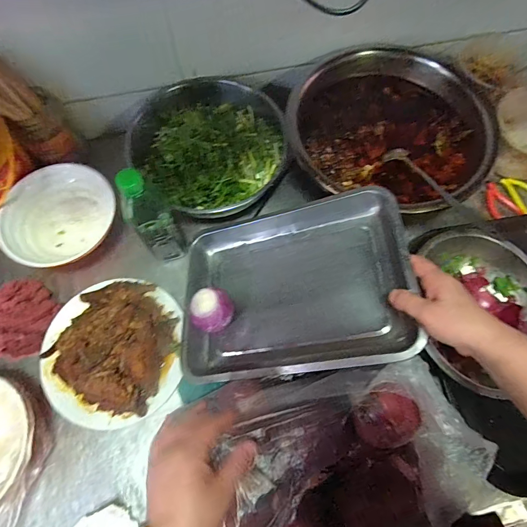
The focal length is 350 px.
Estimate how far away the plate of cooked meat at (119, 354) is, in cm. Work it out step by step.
Opposite edges: (114, 279), (114, 429)
Real span ≈ 22.9 cm
Span in the image = 429 - 279 = 150 px
Depth = focal length * real span / span in the image = 350 * 22.9 / 150 = 53.4 cm
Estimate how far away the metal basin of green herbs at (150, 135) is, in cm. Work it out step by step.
Opposite edges: (124, 147), (287, 147)
Real span ≈ 29.5 cm
Span in the image = 287 - 124 = 163 px
Depth = focal length * real span / span in the image = 350 * 29.5 / 163 = 63.3 cm
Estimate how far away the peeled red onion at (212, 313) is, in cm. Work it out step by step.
Opposite edges: (189, 310), (234, 310)
Real span ≈ 6.9 cm
Span in the image = 234 - 189 = 45 px
Depth = focal length * real span / span in the image = 350 * 6.9 / 45 = 53.7 cm
